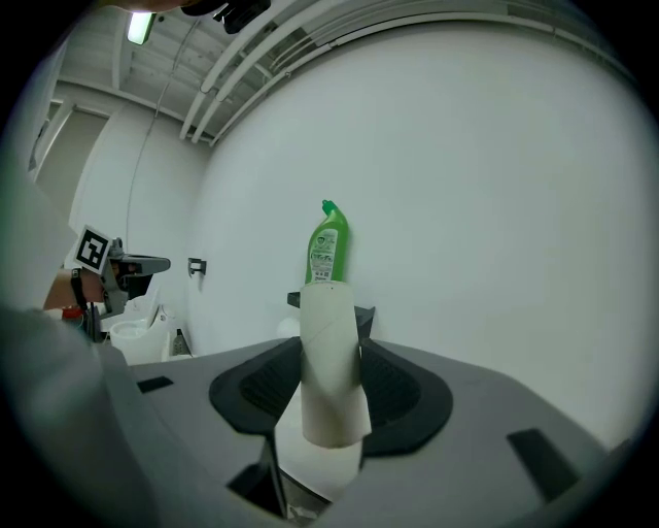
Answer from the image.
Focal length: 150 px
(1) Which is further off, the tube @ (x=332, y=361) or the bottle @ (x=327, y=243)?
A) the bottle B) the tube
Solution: A)
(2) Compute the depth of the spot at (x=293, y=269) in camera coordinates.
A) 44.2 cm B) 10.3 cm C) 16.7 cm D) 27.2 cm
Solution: A)
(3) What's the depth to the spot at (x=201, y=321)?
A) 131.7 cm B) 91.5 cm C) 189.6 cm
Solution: B)
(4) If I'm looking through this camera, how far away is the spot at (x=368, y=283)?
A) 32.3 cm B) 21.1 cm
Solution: A)
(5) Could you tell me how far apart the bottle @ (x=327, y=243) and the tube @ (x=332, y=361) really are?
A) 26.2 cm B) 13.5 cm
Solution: A)
